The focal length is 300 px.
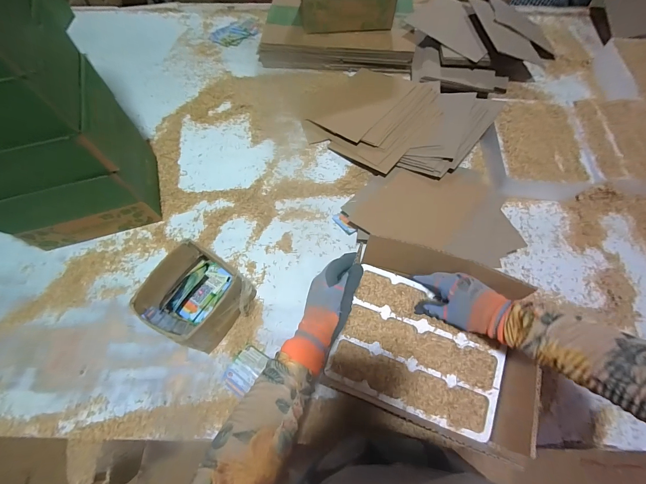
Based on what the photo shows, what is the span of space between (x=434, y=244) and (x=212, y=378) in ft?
1.587

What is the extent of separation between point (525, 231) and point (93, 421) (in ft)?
3.023

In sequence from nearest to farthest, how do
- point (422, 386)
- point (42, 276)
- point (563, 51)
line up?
1. point (422, 386)
2. point (42, 276)
3. point (563, 51)

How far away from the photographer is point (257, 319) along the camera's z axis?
56.8 cm

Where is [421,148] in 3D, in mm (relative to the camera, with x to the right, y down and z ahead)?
(220, -211, 662)

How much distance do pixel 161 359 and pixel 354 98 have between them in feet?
2.473

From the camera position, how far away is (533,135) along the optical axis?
26.56 inches

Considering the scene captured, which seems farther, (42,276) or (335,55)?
(335,55)

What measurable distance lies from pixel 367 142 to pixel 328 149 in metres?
0.099

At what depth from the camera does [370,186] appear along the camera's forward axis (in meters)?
0.669

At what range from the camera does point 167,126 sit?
77.4 cm

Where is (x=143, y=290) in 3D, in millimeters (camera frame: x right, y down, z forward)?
(-293, 80, 481)

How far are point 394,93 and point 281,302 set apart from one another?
60.4cm

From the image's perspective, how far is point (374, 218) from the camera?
2.049 feet

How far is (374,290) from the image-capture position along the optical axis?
0.476 meters

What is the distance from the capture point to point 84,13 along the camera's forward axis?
38.88 inches

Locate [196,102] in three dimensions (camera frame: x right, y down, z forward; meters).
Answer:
(-0.342, -0.378, 0.801)

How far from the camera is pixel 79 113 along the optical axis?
0.429 metres

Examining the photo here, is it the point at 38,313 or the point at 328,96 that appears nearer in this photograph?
the point at 38,313

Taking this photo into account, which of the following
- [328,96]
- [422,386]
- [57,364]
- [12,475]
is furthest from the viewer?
[12,475]

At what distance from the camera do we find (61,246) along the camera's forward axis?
630 millimetres

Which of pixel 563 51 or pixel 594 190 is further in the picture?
pixel 563 51

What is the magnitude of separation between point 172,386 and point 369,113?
735mm
